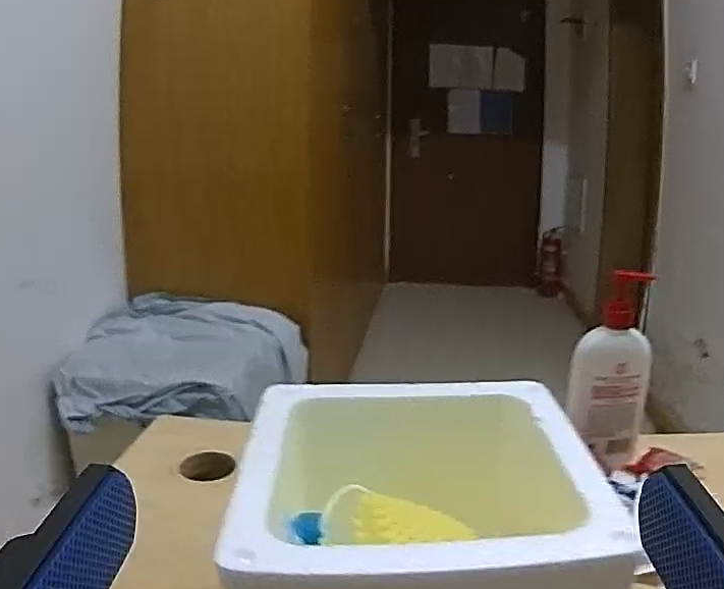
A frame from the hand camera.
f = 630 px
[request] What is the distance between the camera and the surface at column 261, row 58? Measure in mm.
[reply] 1659 mm
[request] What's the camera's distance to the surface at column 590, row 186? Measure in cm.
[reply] 335.4 cm
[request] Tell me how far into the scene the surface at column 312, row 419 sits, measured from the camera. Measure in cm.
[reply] 37.4 cm
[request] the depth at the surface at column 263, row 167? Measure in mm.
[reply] 1741 mm
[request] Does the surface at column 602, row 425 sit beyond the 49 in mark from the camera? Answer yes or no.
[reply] no
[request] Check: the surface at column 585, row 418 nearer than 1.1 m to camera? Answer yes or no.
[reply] yes
